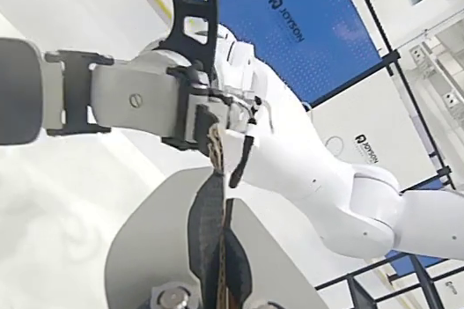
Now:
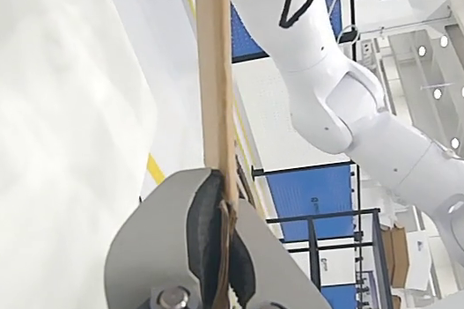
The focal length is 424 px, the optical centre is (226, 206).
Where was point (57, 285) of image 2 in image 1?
out of view
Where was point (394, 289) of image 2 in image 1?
out of view
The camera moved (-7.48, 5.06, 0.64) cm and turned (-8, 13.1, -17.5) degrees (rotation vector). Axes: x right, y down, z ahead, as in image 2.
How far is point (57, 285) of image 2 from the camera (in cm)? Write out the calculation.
In image 1: out of view, so can't triangulate
Depth by eye: about 41.9 cm
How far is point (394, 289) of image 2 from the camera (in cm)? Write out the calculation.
In image 1: out of view, so can't triangulate
Depth by eye: about 206.9 cm
